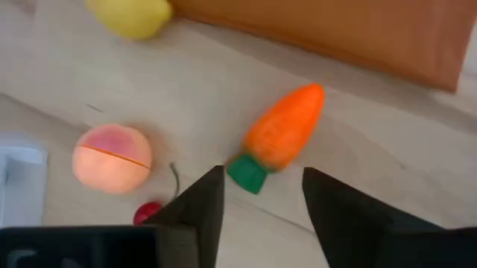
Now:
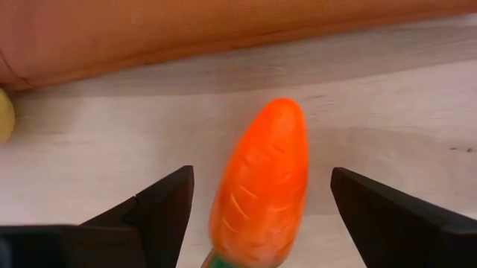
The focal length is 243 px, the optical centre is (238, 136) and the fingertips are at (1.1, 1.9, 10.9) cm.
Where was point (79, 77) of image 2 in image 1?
[209, 22]
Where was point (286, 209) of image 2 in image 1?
[296, 139]
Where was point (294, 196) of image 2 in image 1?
[303, 134]
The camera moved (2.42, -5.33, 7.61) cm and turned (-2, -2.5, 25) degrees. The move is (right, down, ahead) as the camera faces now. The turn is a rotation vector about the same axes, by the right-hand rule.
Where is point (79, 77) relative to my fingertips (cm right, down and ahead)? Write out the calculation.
In image 1: (209, 22)
Lens distortion: small
With the camera's turn undone = (209, 22) rotated by (2, 2.5, -25) degrees = (171, 34)
Disparity in x = 171 - 79 = 92 px
Pixels from centre = 171 - 238 = -67 px
Depth = (focal length * move right - pixels from centre * move ahead) / disparity = (243 * 2.42 - (-67) * 7.61) / 92 = (588.06 - (-509.87)) / 92 = 1097.93 / 92 = 11.9 cm
Right of the camera = (x - centre x) * depth / focal length = (79 - 238) * 11.9 / 243 = -7.8 cm
Down from the camera = (y - centre y) * depth / focal length = (77 - 136) * 11.9 / 243 = -2.9 cm
From the fingertips = (right, down, depth) - fingertips = (-7.8, -2.9, 11.9) - (1.1, 1.9, 10.9) = (-8.9, -4.8, 1.0) cm
Between the fingers? no
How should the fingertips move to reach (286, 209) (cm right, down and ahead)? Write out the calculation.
In image 1: (296, 139)
Lens distortion: small
With the camera's turn undone = (296, 139) rotated by (2, 2.5, -25) degrees = (301, 103)
Disparity in y = 103 - 209 = -106 px
Pixels from centre = 103 - 136 = -33 px
Depth = (focal length * move down - pixels from centre * move ahead) / disparity = (243 * (-5.33) - (-33) * 7.61) / (-106) = (-1295.19 - (-251.13)) / (-106) = -1044.06 / (-106) = 9.8 cm
Right of the camera = (x - centre x) * depth / focal length = (286 - 238) * 9.8 / 243 = 1.9 cm
Down from the camera = (y - centre y) * depth / focal length = (209 - 136) * 9.8 / 243 = 2.9 cm
From the fingertips = (right, down, depth) - fingertips = (1.9, 2.9, 9.8) - (1.1, 1.9, 10.9) = (0.8, 1.0, -1.1) cm
Between the fingers? yes
